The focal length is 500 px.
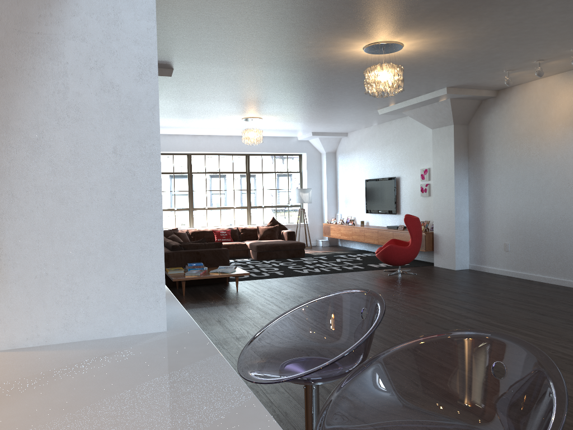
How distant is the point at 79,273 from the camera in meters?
1.74

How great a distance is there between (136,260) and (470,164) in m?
7.94

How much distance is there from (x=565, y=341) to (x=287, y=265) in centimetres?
592

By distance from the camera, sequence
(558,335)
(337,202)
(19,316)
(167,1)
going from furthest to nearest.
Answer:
(337,202) > (558,335) > (167,1) > (19,316)

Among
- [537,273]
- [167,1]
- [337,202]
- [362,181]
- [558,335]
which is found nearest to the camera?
[167,1]

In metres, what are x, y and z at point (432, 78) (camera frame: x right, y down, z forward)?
(2.07, -1.94, 7.05)

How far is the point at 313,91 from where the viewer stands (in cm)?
774

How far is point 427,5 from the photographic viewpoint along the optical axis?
4326 millimetres

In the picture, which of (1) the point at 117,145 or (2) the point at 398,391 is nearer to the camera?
(2) the point at 398,391

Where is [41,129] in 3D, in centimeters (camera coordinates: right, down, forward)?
(-83, -29, 168)

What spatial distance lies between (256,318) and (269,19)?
10.3ft

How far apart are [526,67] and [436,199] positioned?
309 centimetres

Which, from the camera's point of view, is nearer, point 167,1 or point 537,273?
point 167,1

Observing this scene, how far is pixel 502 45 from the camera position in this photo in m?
5.55

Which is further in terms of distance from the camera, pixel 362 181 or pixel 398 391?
pixel 362 181

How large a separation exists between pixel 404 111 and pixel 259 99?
283cm

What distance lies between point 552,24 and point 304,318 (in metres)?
4.58

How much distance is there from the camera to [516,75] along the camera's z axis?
704 centimetres

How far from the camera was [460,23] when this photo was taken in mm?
4822

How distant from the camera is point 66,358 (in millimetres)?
1557

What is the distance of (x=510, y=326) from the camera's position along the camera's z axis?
4968mm

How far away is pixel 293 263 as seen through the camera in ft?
33.2

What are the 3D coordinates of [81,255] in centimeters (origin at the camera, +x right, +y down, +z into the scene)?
(-72, 14, 174)
